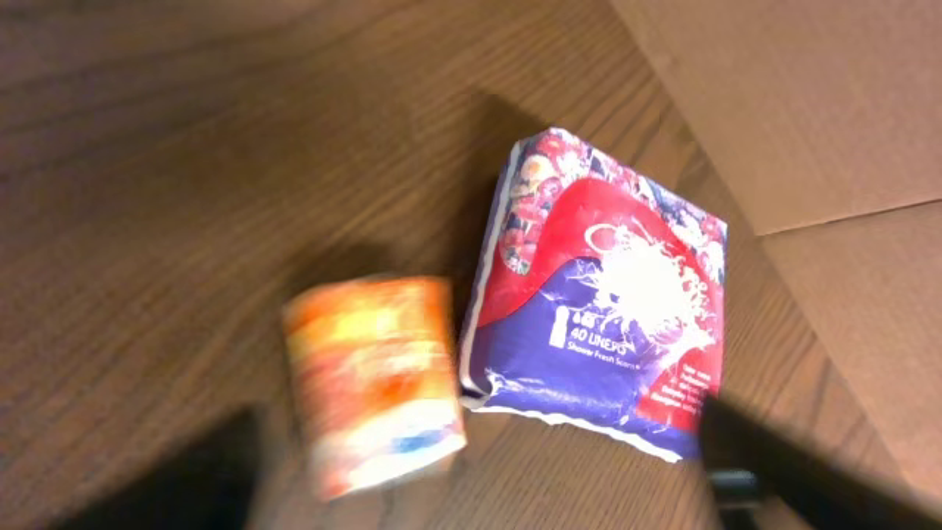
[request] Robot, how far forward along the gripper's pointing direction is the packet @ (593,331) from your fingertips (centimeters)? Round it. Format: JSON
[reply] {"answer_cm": 10}
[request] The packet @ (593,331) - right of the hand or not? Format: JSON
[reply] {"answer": true}
